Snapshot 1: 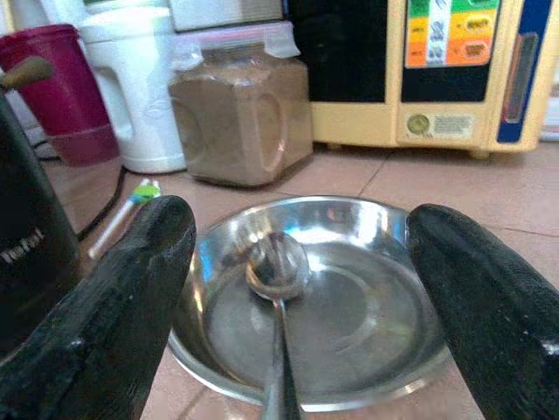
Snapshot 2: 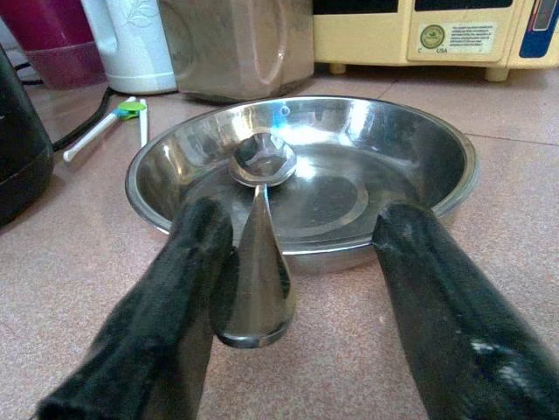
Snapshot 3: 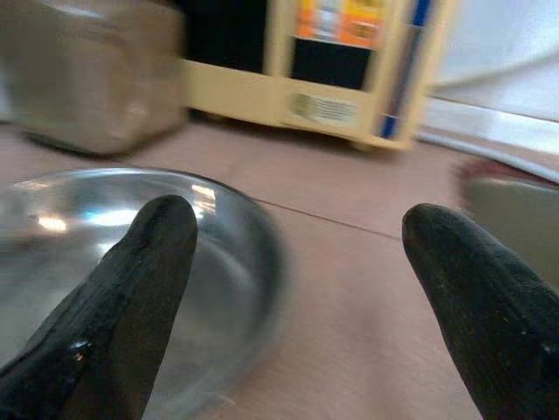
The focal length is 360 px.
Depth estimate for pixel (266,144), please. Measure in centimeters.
About 34.6 cm
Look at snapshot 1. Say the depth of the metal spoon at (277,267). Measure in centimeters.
About 21.7 cm
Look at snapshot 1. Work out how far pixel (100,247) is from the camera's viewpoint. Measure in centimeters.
About 28.0 cm
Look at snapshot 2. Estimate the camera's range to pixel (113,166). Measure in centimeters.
About 25.4 cm
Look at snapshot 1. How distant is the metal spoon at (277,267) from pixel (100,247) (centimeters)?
About 15.5 cm
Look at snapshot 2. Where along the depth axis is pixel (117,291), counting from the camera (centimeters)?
About 15.2 cm
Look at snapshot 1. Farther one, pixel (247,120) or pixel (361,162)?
Pixel (361,162)
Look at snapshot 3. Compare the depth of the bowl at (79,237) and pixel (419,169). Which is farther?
Pixel (419,169)
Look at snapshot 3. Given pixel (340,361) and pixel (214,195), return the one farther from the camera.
Pixel (214,195)
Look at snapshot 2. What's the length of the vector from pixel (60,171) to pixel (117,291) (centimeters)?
About 14.9 cm
